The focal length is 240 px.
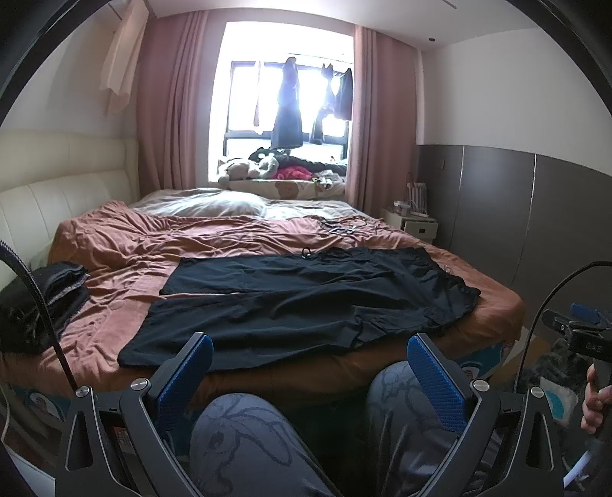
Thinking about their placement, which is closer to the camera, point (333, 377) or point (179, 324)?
point (333, 377)

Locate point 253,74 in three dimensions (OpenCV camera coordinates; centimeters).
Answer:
(-57.1, -198.7, 183.6)

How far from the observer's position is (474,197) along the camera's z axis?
142.4 cm

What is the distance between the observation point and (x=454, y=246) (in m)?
1.663

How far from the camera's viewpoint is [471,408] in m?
0.055

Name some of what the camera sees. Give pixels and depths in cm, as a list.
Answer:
- black pants (306,298): 49.5 cm
- bed (493,306): 48.1 cm

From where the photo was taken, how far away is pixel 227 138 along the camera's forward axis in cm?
220.7

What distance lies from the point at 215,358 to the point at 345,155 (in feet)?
9.085

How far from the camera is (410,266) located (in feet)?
2.265

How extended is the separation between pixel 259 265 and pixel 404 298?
41.5 cm

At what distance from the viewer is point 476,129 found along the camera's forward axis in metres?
1.264

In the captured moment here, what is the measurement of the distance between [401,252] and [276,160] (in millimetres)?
1532

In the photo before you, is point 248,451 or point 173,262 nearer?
point 248,451

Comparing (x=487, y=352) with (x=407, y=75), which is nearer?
(x=487, y=352)

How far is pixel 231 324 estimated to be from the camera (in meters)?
0.418

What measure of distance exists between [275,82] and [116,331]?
2.562m

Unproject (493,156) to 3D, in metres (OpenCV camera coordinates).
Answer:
(1.351, -0.784, 1.187)

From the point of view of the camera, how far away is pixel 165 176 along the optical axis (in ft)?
4.900
